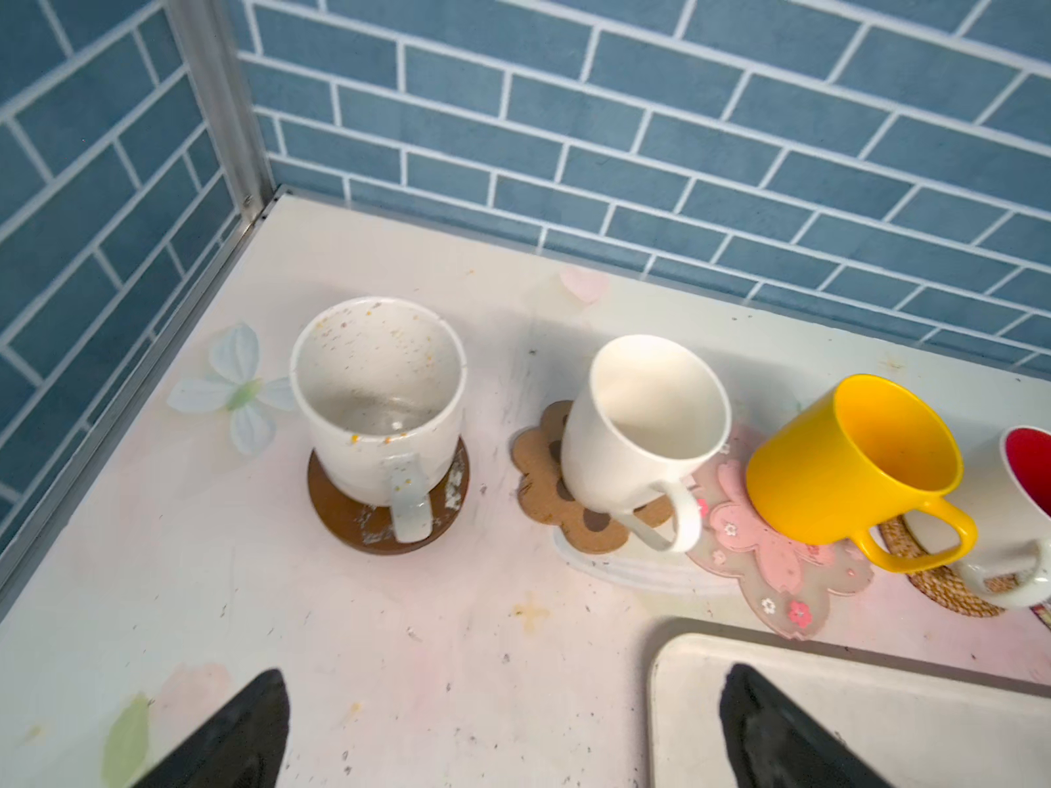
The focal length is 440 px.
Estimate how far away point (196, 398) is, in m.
0.32
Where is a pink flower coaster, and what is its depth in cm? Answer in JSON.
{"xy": [788, 572], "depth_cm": 32.5}
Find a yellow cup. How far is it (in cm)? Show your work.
Position in the image: (862, 461)
Opposite edges: (806, 410), (930, 568)
Size in the image = sqrt((930 - 806)**2 + (568 - 410)**2) = 201 px
True size ~ 12.5 cm
Distance = focal length * true size / size in the image = 440 * 12.5 / 201 = 27.4 cm
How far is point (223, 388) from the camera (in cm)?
32.4
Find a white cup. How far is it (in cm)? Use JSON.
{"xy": [648, 419], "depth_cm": 30.4}
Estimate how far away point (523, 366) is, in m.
0.38
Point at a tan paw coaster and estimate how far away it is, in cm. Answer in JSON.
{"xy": [595, 534], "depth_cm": 31.0}
